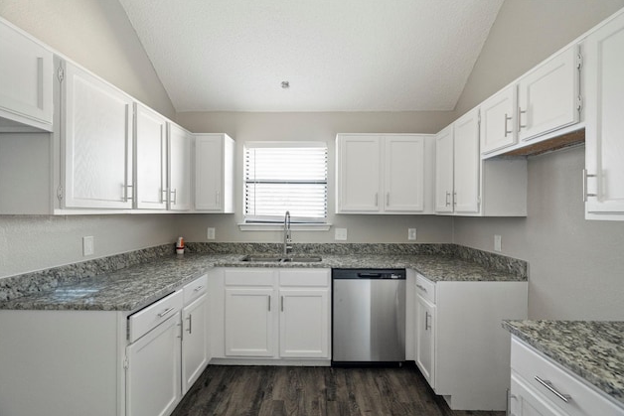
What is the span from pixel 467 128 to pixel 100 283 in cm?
280

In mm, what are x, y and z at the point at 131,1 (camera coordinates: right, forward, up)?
(-1439, 2459, 1650)

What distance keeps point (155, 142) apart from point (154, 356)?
4.99ft

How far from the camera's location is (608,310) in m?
1.54

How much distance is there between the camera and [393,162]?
3026 mm

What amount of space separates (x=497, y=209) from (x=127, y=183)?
255 cm

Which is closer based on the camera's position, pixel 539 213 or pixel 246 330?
pixel 539 213

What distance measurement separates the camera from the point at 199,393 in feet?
7.77

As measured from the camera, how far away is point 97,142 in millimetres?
1744

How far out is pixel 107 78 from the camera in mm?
2307

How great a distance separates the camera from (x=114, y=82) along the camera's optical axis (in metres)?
2.39

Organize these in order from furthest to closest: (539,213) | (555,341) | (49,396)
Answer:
1. (539,213)
2. (49,396)
3. (555,341)

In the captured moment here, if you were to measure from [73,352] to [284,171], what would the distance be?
7.86ft

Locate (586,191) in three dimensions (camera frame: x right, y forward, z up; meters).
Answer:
(1.12, 1.24, 0.07)

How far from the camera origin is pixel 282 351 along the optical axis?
2.70 metres

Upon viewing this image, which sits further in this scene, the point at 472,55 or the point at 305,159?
the point at 305,159

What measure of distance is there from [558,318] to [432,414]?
3.46ft

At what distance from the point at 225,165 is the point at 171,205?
0.69m

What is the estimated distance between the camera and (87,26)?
6.96 ft

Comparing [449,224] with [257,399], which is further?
[449,224]

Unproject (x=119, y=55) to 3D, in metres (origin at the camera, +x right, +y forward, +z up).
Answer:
(-1.53, 2.46, 1.22)

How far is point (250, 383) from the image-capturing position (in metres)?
2.51

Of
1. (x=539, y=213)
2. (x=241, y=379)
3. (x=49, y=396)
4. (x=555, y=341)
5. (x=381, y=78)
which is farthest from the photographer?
(x=381, y=78)
